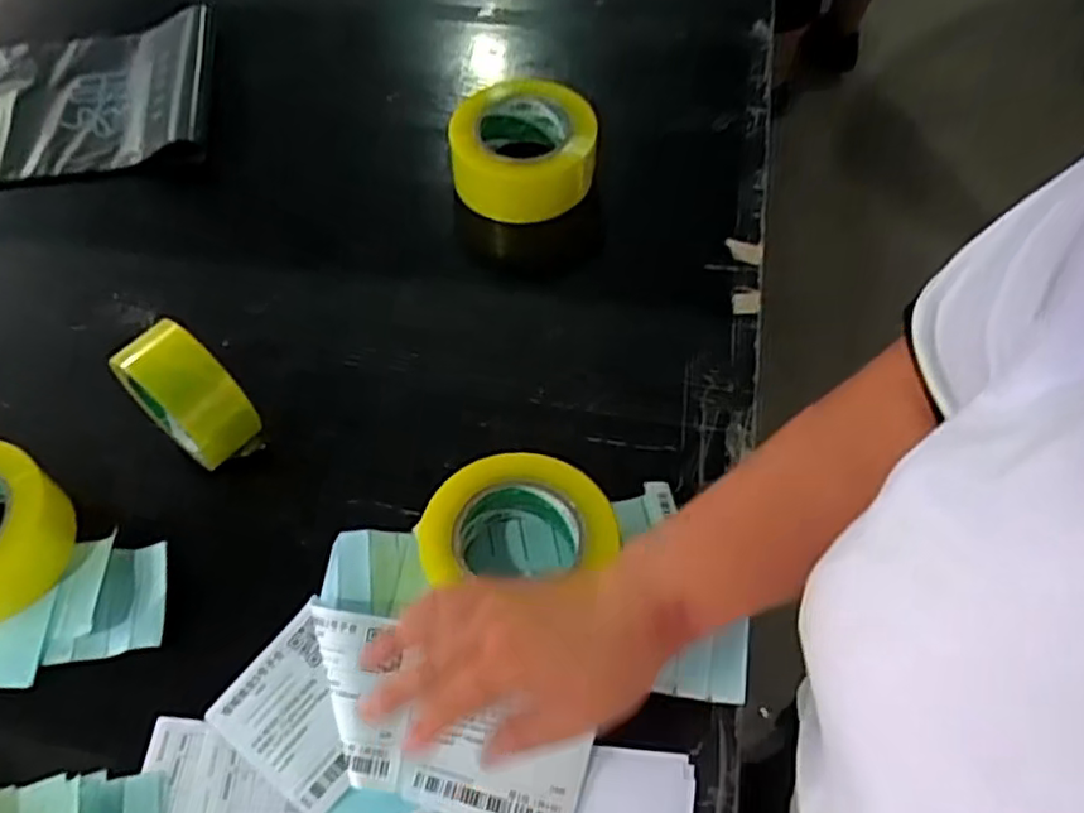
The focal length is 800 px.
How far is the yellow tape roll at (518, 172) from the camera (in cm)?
72.1
